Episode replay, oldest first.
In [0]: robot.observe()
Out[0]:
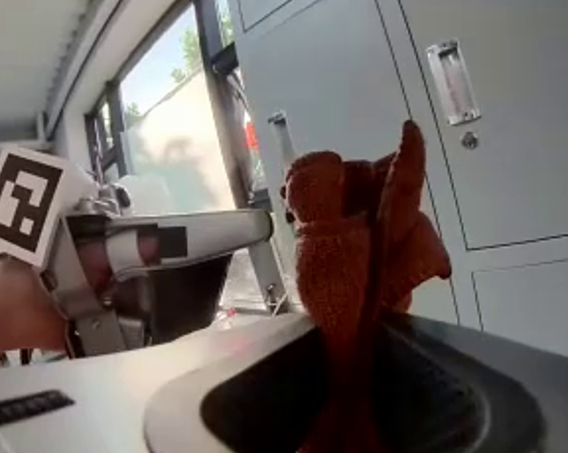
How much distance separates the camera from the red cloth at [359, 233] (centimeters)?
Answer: Approximately 9.9 centimeters
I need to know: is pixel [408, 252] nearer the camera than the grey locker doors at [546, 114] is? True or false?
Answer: True
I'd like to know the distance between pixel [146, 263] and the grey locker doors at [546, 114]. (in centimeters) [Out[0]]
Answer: Approximately 41.1 centimeters
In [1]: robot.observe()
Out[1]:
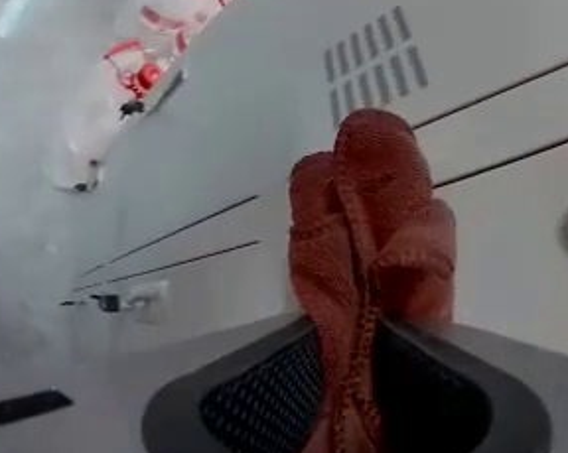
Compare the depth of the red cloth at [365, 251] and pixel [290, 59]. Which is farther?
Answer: Pixel [290, 59]
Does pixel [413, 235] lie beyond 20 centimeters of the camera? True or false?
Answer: False
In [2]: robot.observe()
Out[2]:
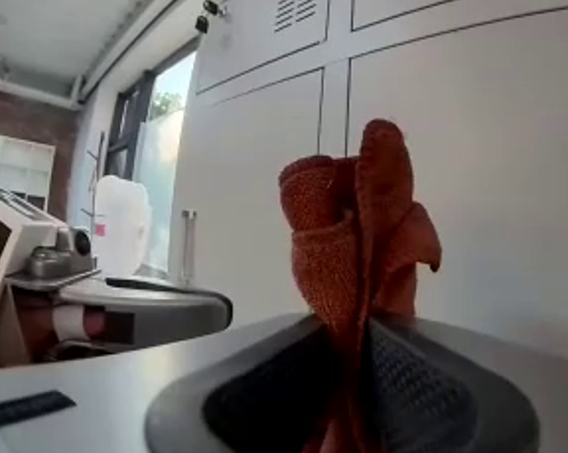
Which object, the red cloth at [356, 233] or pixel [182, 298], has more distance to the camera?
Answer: Pixel [182, 298]
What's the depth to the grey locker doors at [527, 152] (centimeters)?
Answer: Approximately 14.4 centimeters
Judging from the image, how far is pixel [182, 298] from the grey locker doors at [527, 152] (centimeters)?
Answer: Approximately 23.5 centimeters
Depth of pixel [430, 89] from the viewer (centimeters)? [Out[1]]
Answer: Approximately 12.2 centimeters
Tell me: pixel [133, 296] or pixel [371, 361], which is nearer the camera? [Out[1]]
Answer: Pixel [371, 361]
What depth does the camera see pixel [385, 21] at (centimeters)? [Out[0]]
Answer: Approximately 32.6 centimeters
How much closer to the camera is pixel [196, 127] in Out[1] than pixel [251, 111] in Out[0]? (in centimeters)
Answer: 22.4 centimeters
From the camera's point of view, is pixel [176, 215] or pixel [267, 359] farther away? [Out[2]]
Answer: Pixel [176, 215]
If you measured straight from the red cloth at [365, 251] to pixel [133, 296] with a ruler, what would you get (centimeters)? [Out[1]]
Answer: Approximately 36.4 centimeters
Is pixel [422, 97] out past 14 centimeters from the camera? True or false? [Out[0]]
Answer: True
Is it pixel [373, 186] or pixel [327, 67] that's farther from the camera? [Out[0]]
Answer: Pixel [327, 67]
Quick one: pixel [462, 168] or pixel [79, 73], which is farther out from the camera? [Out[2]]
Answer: Pixel [79, 73]
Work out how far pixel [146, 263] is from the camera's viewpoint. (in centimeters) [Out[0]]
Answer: Approximately 19.0 centimeters
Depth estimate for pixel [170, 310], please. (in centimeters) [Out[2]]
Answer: Approximately 17.8 centimeters
